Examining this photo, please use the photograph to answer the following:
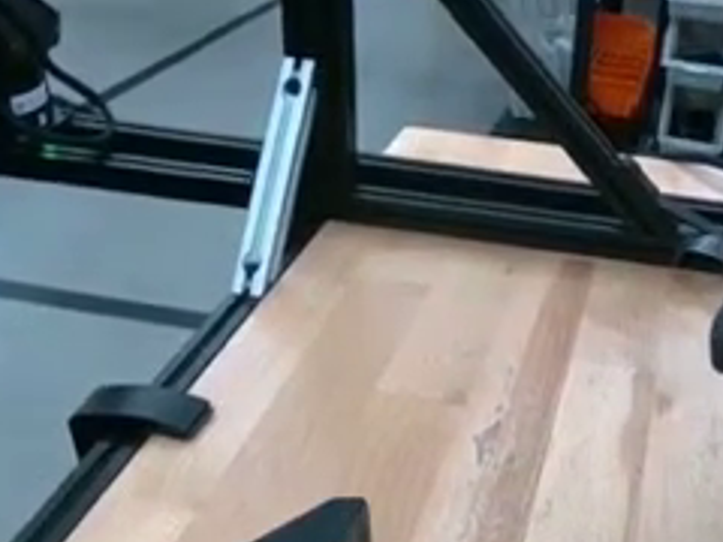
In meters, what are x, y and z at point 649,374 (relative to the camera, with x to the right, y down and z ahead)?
(0.154, 0.055, 0.504)

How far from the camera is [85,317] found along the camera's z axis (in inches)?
83.04

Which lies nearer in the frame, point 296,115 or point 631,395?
point 631,395

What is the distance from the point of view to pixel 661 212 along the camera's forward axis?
0.602 metres

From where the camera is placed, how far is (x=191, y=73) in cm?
329.9

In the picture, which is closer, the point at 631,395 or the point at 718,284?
the point at 631,395

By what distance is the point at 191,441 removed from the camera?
0.468 metres

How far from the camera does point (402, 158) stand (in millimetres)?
718

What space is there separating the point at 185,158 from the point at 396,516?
385 millimetres

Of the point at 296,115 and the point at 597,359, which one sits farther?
the point at 296,115

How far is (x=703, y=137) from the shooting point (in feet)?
7.265

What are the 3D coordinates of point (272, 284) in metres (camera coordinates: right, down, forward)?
(-0.049, 0.009, 0.596)

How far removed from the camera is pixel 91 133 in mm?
743

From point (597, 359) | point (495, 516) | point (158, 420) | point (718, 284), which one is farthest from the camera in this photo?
point (718, 284)

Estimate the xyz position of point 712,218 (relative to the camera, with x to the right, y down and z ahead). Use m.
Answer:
(0.234, -0.037, 0.629)

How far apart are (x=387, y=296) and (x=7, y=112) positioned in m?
0.308

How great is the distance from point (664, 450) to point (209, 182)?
37.0 cm

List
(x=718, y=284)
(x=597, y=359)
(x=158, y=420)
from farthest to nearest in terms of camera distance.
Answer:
1. (x=718, y=284)
2. (x=597, y=359)
3. (x=158, y=420)

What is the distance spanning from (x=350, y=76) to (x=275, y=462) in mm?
279

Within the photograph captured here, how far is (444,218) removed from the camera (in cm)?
64.9

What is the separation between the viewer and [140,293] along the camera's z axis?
7.198ft

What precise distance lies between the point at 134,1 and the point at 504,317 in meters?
3.513

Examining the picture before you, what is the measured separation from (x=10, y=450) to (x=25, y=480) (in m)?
0.093
